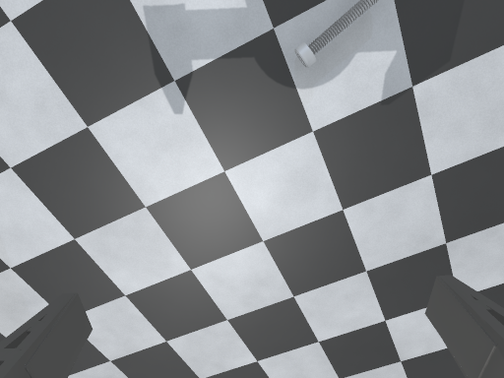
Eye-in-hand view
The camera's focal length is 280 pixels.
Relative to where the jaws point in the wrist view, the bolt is 78 millimeters up.
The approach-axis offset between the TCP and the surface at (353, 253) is 99 millimeters.
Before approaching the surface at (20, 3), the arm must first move 112 millimeters to the left and 91 millimeters up.
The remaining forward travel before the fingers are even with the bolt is 93 millimeters.
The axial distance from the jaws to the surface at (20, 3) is 101 millimeters.
